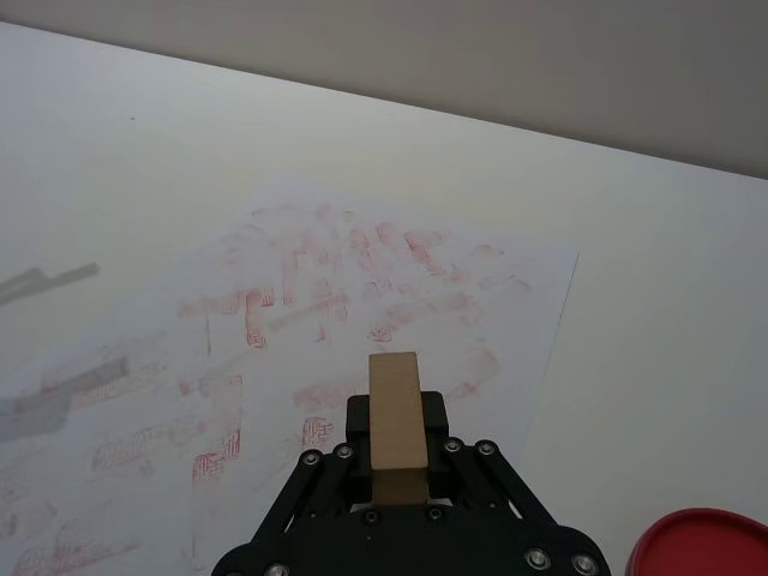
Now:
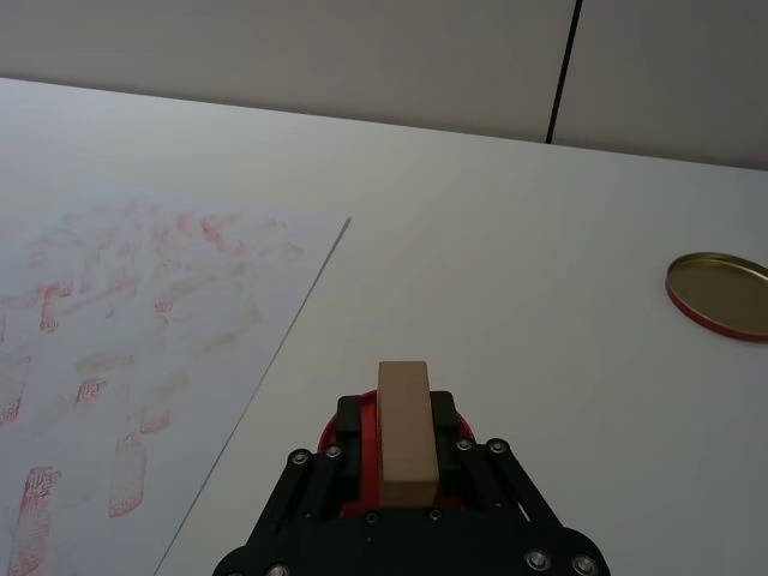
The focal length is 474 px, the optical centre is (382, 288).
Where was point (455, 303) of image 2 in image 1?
[742, 382]
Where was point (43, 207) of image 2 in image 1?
[229, 197]
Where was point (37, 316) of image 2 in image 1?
[242, 326]
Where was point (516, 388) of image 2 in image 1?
out of view
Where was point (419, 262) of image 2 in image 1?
[678, 320]
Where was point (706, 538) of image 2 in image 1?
out of view
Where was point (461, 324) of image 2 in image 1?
[760, 415]
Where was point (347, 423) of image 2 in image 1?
on the gripper
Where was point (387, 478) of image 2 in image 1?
moved
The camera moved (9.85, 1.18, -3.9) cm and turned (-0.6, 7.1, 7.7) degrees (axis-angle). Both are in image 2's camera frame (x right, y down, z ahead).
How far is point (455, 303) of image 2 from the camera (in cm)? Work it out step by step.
In image 1: (742, 382)
Lens distortion: small
Corrected for the turn = (742, 382) rotated by (0.6, -7.1, -7.7) degrees = (665, 328)
Shift in x = 665 - 455 = 210 px
Pixels from centre = 665 - 382 = 283 px
Depth = (focal length * move right - pixels from centre * move ahead) / shift = (474 * 9.85 - 283 * (-3.9)) / 210 = (4668.9 - (-1103.7)) / 210 = 5772.6 / 210 = 27.5 cm
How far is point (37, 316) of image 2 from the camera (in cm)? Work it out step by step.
In image 1: (242, 326)
Lens distortion: small
Corrected for the turn = (242, 326) rotated by (0.6, -7.1, -7.7) degrees = (182, 346)
Shift in x = 182 - 37 = 145 px
Pixels from centre = 182 - 382 = -200 px
Depth = (focal length * move right - pixels from centre * move ahead) / shift = (474 * 9.85 - (-200) * (-3.9)) / 145 = (4668.9 - 780) / 145 = 3888.9 / 145 = 26.8 cm
